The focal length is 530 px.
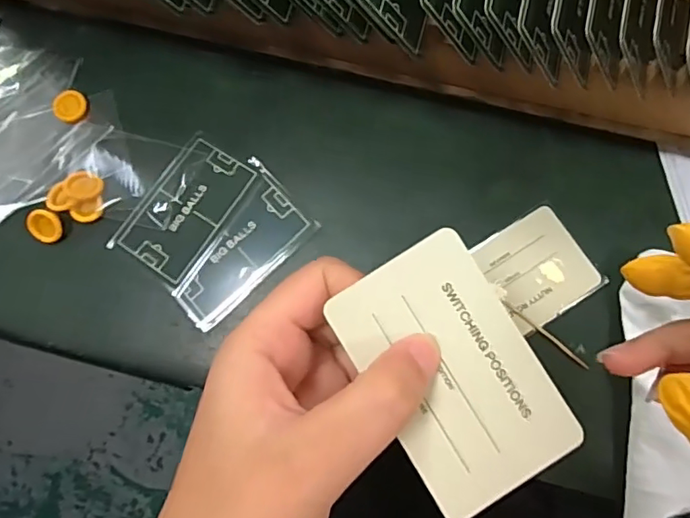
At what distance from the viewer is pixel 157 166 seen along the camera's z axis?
0.33 metres

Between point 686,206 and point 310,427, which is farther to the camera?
point 686,206

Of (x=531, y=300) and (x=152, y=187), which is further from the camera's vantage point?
(x=152, y=187)

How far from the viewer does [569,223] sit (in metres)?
0.30

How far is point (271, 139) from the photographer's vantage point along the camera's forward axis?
34.1cm

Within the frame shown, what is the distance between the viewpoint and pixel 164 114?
34.8cm

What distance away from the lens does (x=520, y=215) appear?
30.3cm

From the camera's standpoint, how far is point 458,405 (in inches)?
7.21

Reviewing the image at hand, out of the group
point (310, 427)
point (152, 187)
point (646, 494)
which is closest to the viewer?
point (310, 427)

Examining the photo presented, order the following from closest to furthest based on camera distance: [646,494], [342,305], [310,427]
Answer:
[310,427], [342,305], [646,494]

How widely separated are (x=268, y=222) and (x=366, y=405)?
0.587 ft

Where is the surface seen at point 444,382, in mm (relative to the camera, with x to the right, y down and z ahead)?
(35, 41, 183)

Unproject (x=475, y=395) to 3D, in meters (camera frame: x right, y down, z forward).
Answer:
(0.045, 0.045, 0.183)

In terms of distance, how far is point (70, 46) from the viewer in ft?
1.16

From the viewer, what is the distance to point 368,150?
33.2cm

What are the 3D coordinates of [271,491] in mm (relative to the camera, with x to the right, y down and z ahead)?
(-20, 65, 161)

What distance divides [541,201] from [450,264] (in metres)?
0.15

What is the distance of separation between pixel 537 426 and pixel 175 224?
0.757ft

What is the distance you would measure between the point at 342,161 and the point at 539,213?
125 mm

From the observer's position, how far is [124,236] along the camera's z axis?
0.33 m

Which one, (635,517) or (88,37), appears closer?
(635,517)

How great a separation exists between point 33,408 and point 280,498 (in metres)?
1.18

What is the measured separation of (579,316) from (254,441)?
0.647 ft
